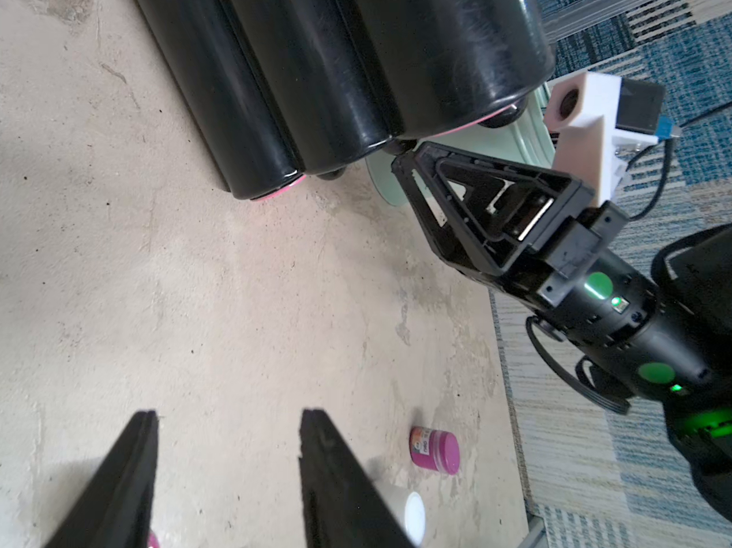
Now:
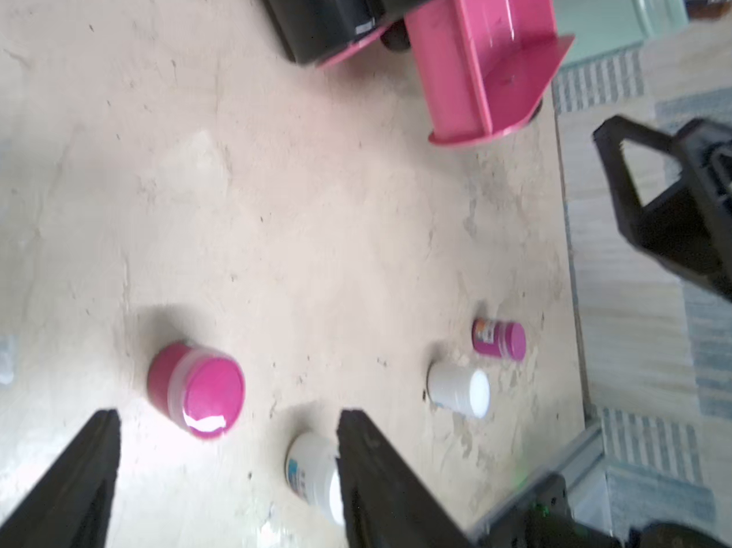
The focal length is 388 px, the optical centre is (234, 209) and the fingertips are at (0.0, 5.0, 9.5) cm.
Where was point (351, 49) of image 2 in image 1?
[281, 190]
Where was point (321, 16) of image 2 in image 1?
[253, 164]
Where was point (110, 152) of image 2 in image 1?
[33, 300]
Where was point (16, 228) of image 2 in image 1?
out of view
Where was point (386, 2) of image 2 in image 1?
[306, 162]
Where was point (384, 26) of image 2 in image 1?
[307, 174]
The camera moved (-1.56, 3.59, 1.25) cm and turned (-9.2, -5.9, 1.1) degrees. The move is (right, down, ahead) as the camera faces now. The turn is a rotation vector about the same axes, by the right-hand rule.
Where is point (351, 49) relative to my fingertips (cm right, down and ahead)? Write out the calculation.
Same point in image 1: (281, 190)
Lens distortion: small, but non-square pixels can throw off triangulation
Depth ≈ 22.3 cm
Right of the camera ≈ 6.8 cm
Down from the camera ≈ -8.7 cm
From the fingertips = (right, down, depth) - fingertips = (6.8, -8.7, 22.3) - (0.0, 5.0, 9.5) = (6.8, -13.7, 12.8) cm
Is that point where the fingertips would close? no
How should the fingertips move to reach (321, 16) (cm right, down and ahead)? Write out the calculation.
Same point in image 1: (253, 164)
Lens distortion: small, but non-square pixels can throw off triangulation
Depth ≈ 21.6 cm
Right of the camera ≈ 4.8 cm
Down from the camera ≈ -10.1 cm
From the fingertips = (right, down, depth) - fingertips = (4.8, -10.1, 21.6) - (0.0, 5.0, 9.5) = (4.8, -15.1, 12.1) cm
Is that point where the fingertips would close? no
